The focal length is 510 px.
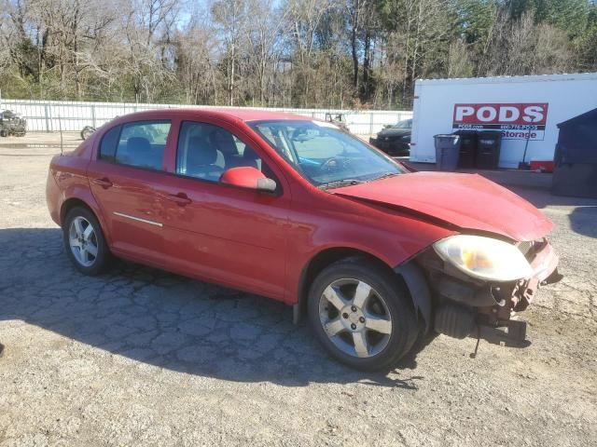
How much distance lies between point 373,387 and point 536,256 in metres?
1.39

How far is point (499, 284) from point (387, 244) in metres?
0.66

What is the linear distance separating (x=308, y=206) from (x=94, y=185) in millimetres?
2397

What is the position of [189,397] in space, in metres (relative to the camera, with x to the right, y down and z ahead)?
(-0.63, 1.02, 2.96)

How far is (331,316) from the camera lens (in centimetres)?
341

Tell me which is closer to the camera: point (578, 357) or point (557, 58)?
point (578, 357)

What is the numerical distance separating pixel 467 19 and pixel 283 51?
2084 centimetres

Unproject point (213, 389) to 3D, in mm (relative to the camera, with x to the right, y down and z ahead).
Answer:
(-512, 999, 3047)

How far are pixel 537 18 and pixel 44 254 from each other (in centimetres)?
5915

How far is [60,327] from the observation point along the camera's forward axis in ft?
12.7

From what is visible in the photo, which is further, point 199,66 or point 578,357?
point 199,66

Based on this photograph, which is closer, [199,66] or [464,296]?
[464,296]

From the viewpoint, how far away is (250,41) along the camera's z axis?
43.9m

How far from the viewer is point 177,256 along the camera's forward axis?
411 cm

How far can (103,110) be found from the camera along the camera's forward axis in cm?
2908

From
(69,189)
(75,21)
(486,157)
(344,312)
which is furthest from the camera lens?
(75,21)

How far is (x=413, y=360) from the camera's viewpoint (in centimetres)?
340

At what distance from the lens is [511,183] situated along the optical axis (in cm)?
1196

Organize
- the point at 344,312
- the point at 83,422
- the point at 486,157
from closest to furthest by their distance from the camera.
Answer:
the point at 83,422, the point at 344,312, the point at 486,157

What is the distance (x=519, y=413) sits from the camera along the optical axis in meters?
2.83

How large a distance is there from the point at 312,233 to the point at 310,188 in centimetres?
31

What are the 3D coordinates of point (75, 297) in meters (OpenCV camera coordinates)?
(-1.96, 0.65, 4.45)

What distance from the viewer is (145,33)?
3950cm
